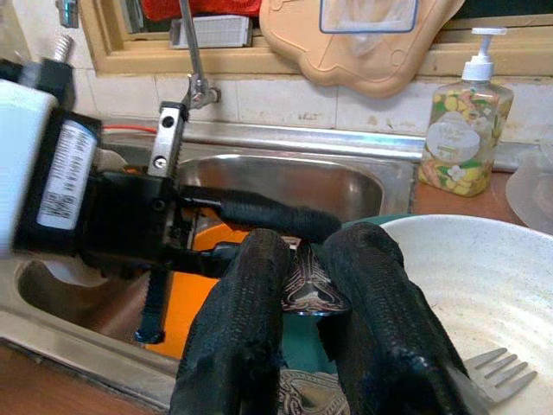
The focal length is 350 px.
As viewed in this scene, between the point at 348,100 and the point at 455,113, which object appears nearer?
the point at 455,113

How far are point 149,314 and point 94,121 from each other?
10.5 centimetres

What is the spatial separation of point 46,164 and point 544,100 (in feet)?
1.834

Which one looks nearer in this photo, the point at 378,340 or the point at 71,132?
the point at 378,340

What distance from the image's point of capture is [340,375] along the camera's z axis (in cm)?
8.0

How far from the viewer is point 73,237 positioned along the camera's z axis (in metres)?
0.110

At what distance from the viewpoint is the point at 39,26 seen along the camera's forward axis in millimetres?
772

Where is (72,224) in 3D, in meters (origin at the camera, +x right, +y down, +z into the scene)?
(-0.063, 0.006, 0.107)

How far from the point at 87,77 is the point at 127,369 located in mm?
745

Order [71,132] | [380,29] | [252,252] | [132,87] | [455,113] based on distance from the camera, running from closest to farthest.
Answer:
[252,252] < [71,132] < [455,113] < [380,29] < [132,87]

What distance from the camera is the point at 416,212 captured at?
1.278 feet

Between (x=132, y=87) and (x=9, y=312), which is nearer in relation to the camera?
(x=9, y=312)

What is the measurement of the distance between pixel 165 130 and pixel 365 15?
15.73 inches

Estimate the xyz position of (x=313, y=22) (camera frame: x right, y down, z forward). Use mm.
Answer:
(56, -274, 524)

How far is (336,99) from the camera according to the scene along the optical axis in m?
0.565

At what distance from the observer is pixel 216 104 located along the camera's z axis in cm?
66.0

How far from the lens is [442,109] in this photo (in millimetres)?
402

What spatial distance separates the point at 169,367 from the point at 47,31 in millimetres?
858

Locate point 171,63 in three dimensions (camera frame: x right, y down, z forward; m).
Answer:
(-0.203, -0.272, 0.671)

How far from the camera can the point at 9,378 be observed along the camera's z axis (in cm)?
23.1

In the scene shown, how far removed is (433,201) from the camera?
40.7 centimetres

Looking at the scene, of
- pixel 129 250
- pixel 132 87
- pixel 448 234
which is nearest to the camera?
pixel 129 250

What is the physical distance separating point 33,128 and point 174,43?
66.0cm
